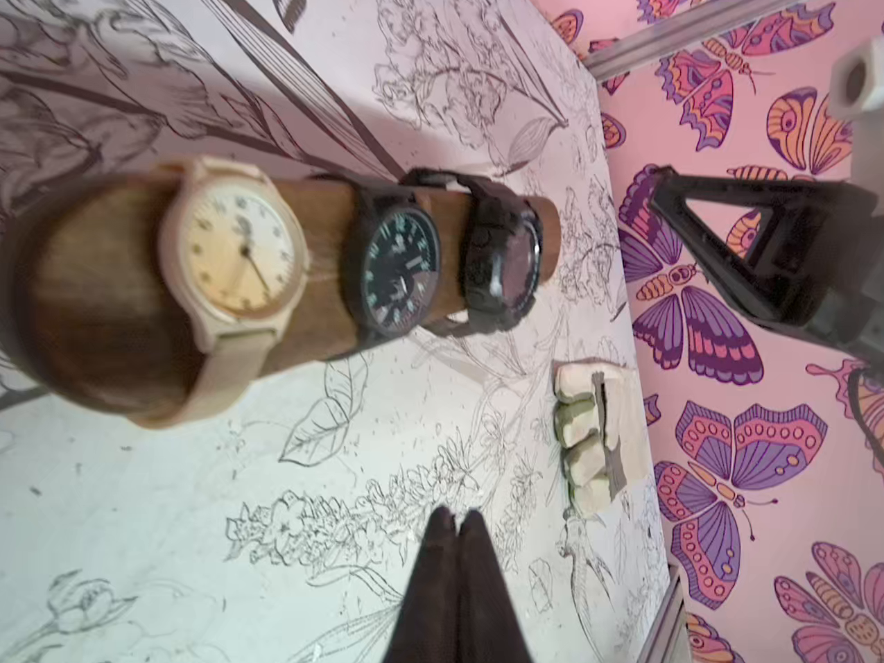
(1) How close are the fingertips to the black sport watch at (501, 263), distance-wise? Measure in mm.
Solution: 107
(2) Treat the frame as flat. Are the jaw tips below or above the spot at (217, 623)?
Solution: above
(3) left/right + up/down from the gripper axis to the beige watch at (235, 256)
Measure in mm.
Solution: left by 49; up by 45
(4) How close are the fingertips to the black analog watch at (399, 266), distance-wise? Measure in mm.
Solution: 77
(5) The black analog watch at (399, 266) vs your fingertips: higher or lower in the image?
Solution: higher
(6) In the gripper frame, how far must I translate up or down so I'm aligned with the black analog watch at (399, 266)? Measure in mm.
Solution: up by 22
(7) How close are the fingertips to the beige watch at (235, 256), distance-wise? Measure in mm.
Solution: 73
